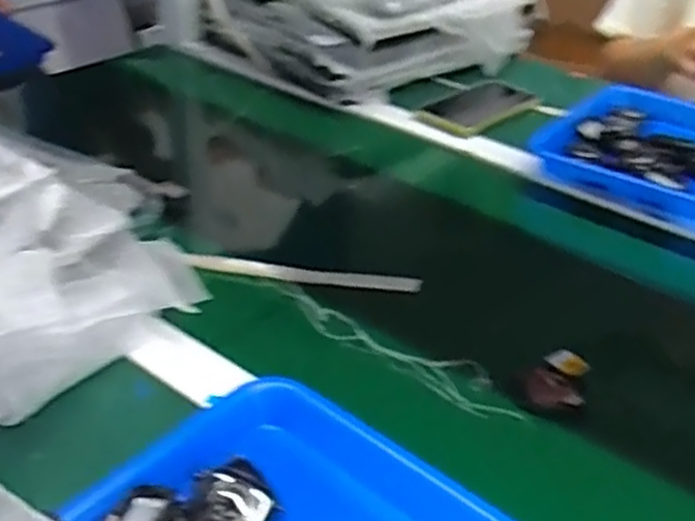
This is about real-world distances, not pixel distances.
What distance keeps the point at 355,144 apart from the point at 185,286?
1.452 ft

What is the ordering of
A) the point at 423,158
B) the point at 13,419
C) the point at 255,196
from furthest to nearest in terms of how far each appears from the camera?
the point at 255,196
the point at 423,158
the point at 13,419

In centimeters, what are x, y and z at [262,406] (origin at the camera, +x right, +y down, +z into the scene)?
(-5.0, 8.7, 44.9)

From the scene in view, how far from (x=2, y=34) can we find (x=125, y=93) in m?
0.187

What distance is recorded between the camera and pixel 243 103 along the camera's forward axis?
1.068 metres

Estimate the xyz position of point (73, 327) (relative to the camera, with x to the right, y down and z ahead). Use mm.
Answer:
(-168, 41, 469)

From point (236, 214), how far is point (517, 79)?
70.9 centimetres

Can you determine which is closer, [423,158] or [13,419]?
[13,419]

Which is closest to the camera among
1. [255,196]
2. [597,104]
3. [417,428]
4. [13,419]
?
[13,419]

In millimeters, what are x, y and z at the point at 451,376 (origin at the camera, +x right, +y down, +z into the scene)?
(71, 79, 516)

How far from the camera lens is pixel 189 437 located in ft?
1.414

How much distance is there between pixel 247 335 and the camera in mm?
556

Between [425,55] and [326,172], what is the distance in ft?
0.618

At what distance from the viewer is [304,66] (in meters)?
0.899

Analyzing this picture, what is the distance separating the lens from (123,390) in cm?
50.5

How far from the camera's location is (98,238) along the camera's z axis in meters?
0.503

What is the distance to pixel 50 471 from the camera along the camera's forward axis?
471 mm

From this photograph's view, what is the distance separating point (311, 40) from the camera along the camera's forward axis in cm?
85.6

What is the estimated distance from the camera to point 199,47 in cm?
104.0

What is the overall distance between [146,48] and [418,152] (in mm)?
435

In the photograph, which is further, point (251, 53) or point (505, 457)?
point (251, 53)

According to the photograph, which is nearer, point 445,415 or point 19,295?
point 19,295

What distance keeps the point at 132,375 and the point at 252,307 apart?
110mm
